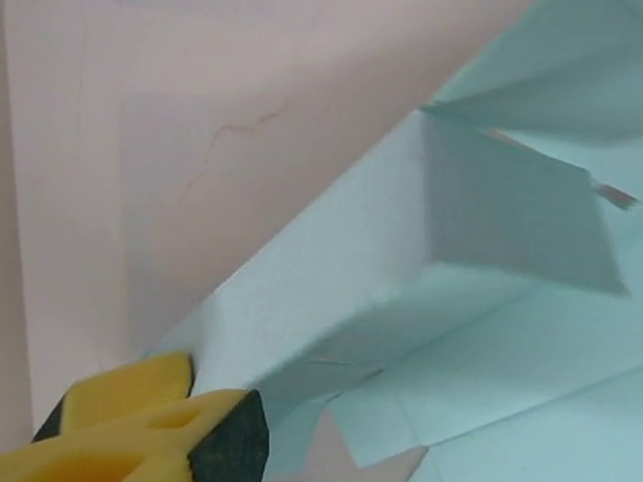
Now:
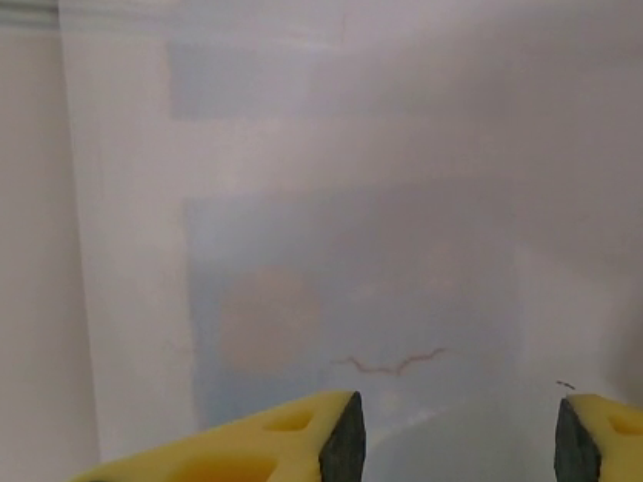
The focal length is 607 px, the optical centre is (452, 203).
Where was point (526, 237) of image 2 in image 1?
out of view
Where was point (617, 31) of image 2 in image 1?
out of view
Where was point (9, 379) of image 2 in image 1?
out of view
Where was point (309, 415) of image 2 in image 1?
on the gripper
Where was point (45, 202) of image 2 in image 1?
out of view
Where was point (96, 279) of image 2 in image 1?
[44, 154]
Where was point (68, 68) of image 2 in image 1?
out of view
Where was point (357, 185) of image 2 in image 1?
out of view
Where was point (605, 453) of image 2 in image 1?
on the gripper
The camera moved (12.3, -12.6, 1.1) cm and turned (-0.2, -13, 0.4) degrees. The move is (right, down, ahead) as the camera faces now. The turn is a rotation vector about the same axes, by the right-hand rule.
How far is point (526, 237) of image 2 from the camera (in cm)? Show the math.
Same point in image 1: out of view, so can't triangulate
Estimated depth ≈ 10.9 cm
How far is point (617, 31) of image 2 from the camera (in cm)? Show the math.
Same point in image 1: out of view, so can't triangulate
Estimated depth ≈ 8.9 cm
